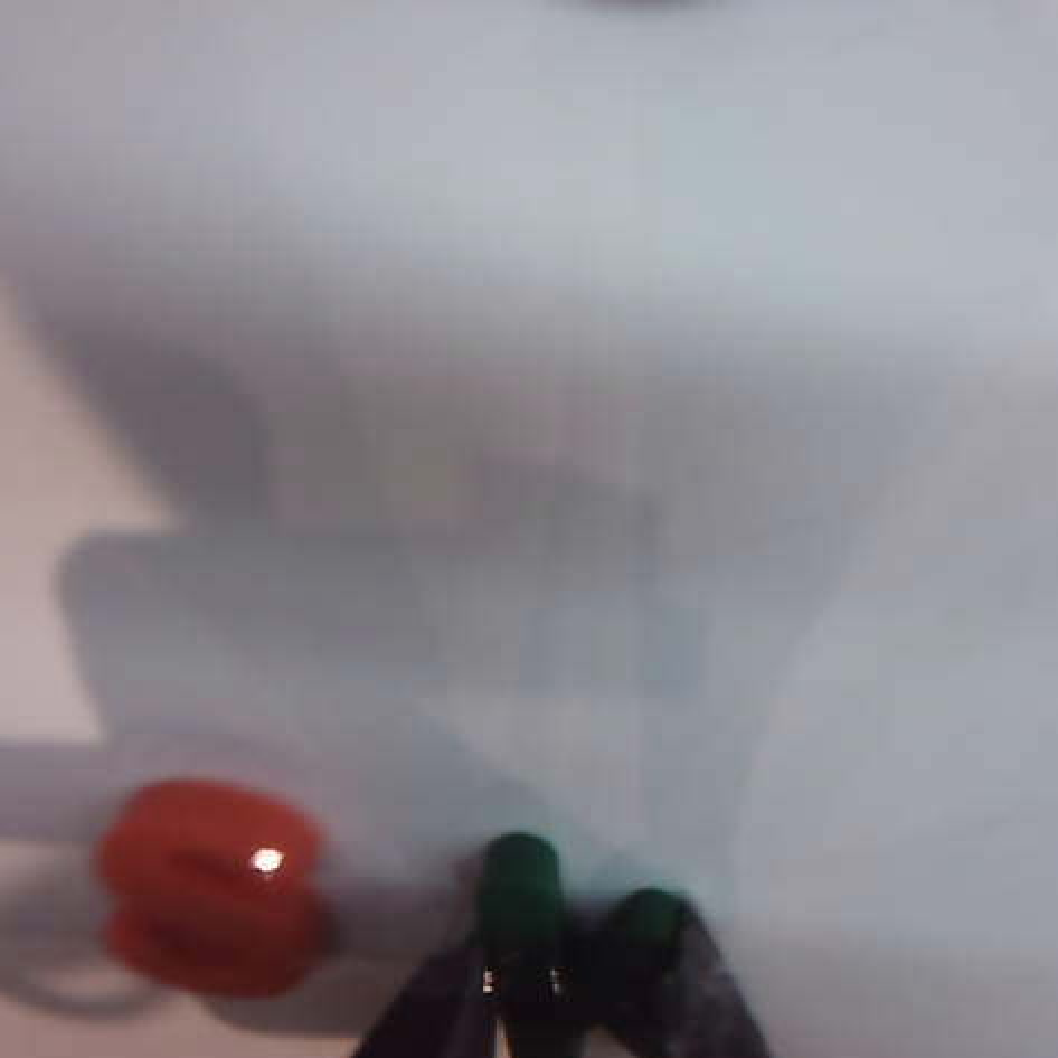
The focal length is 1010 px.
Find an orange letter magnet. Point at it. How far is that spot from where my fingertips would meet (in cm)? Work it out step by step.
Where the fingertips would meet: pixel (579, 929), depth: about 9.6 cm
Orange letter magnet: pixel (206, 889), depth: about 9.3 cm
Forward = object depth - fingertip depth = 9.3 - 9.6 = -0.3 cm
Right of the fingertips: about -3.3 cm
Down from the fingertips: about -0.5 cm
Distance = sqrt(forward^2 + right^2 + down^2) = sqrt((-0.3)^2 + (-3.3)^2 + (-0.5)^2) = 3.4 cm
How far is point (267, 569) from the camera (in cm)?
8.0
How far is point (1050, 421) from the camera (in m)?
0.07
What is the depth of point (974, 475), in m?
0.08
